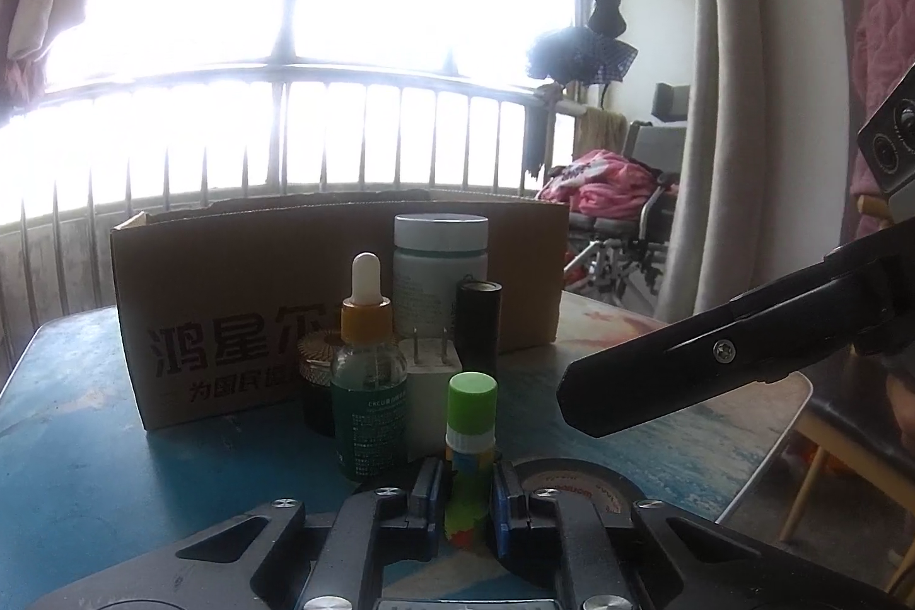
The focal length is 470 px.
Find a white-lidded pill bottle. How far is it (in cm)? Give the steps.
Pixel: (440, 250)
Opposite edges: (439, 336), (441, 213)
Apparent size = sqrt((441 - 439)**2 + (336 - 213)**2) = 123 px
True size ~ 6.6 cm
Distance = focal length * true size / apparent size = 470 * 6.6 / 123 = 25.2 cm
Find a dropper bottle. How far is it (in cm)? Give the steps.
Pixel: (370, 367)
Opposite edges: (368, 252), (368, 477)
Apparent size = 477 - 252 = 225 px
True size ~ 9.4 cm
Distance = focal length * true size / apparent size = 470 * 9.4 / 225 = 19.6 cm
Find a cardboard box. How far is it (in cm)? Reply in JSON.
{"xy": [219, 290], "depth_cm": 22.3}
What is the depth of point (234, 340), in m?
0.236
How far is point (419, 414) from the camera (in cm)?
20.7
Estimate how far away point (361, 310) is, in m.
0.180
